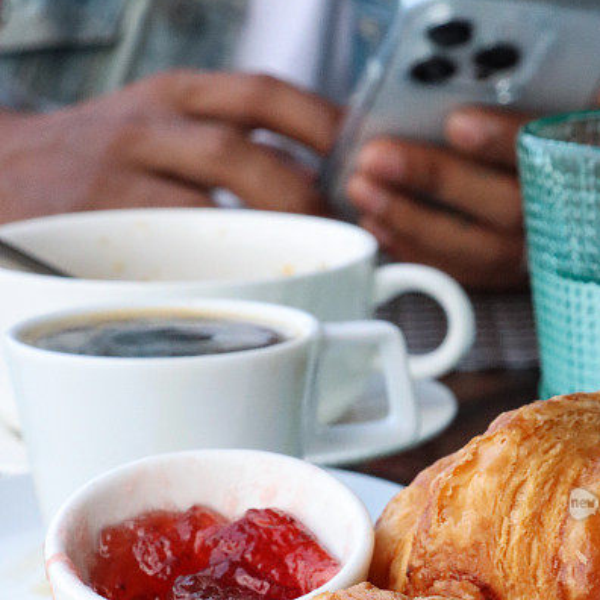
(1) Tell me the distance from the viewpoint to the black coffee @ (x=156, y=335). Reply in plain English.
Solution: It's about 20.7 inches away.
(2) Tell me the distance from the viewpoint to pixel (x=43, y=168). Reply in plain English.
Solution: It's about 33.8 inches away.
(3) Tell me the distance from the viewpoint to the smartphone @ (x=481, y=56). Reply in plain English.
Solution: It's about 26.6 inches away.
